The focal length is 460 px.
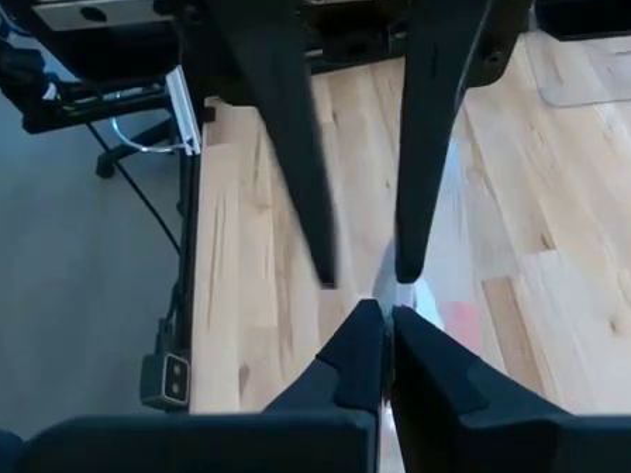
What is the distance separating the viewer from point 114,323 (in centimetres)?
142.2

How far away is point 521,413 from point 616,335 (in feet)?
1.48

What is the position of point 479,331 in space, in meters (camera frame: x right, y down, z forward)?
(0.164, 0.095, 0.445)

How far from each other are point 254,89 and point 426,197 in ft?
0.14

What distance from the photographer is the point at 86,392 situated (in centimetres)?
132.7

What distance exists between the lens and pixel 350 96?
0.64 metres

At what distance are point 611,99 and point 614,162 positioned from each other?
3.90 inches

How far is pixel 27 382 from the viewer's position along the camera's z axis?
54.48 inches

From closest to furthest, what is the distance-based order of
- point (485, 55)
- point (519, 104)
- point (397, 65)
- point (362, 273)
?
point (485, 55)
point (362, 273)
point (519, 104)
point (397, 65)

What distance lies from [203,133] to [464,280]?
1.369 feet

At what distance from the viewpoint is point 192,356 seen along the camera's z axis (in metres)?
0.50

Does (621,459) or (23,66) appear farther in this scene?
(23,66)

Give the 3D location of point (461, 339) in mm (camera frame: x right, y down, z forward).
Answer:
(146, 103, 446)

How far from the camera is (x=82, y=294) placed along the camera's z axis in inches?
59.07

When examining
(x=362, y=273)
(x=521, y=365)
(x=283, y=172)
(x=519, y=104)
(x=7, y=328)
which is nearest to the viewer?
(x=283, y=172)

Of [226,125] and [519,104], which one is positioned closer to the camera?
[519,104]

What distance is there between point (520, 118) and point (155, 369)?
51.0cm

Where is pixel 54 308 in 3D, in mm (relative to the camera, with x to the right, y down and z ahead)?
(-832, 232, 1498)

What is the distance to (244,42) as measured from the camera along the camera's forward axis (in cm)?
10.1

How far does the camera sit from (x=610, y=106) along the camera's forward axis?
21.47 inches

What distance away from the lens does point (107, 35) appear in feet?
0.47

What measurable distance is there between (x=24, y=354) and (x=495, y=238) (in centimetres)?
148.5

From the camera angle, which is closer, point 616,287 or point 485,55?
point 485,55
